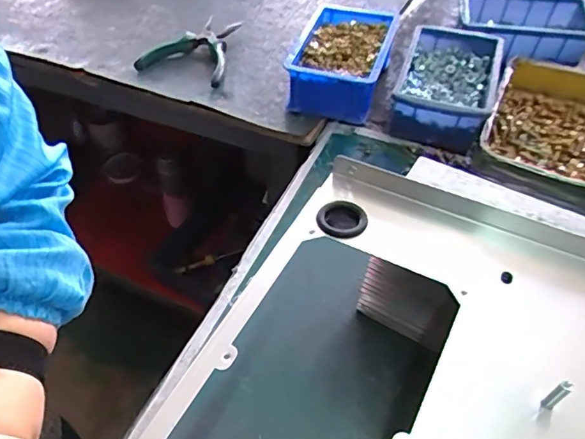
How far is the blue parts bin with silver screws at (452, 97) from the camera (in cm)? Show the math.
Edge pixels: (462, 29), (431, 146)
Real span parallel to the image plane ≈ 13.1 cm
Span in pixels = √((462 − 431)² + (146 − 29)²) = 121 px
Focal length ≈ 490 px
Depth = focal length × real span ÷ span in pixels = 490 × 13.1 ÷ 121 = 53.0 cm
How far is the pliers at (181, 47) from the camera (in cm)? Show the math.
Edge pixels: (136, 60), (223, 78)
Real span parallel to the image plane ≈ 11.2 cm
Span in pixels = √((223 − 136)² + (78 − 60)²) = 89 px
Depth = focal length × real span ÷ span in pixels = 490 × 11.2 ÷ 89 = 61.7 cm
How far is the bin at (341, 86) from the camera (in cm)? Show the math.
Edge pixels: (348, 6), (327, 118)
Real span parallel to the image plane ≈ 13.1 cm
Span in pixels = √((348 − 327)² + (118 − 6)²) = 114 px
Depth = focal length × real span ÷ span in pixels = 490 × 13.1 ÷ 114 = 56.3 cm
